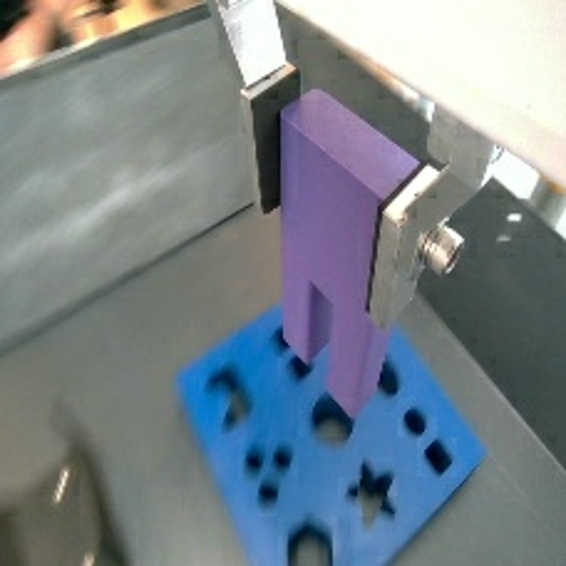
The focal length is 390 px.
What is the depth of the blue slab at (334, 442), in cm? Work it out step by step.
Actual span ≈ 22.5 cm
Edge pixels: (230, 517), (428, 375)
Span in pixels = sqrt((428 - 230)^2 + (517 - 375)^2) = 244 px
Depth = focal length * actual span / span in pixels = 390 * 22.5 / 244 = 36.0 cm
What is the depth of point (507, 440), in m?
0.43
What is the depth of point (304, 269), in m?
0.16
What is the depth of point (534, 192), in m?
0.44
